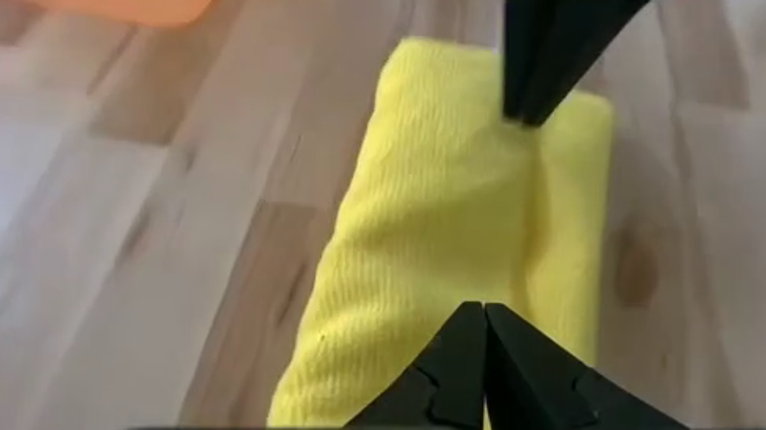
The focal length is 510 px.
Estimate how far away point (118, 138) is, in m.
0.216
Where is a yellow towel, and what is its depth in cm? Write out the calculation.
Pixel: (470, 220)
Edge pixels: (336, 224), (595, 310)
Apparent size = √((595 − 336)² + (310 − 224)²) = 273 px
True size ≈ 9.1 cm
Distance = focal length × true size / apparent size = 510 × 9.1 / 273 = 17.0 cm
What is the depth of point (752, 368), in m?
0.185
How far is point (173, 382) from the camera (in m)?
0.168
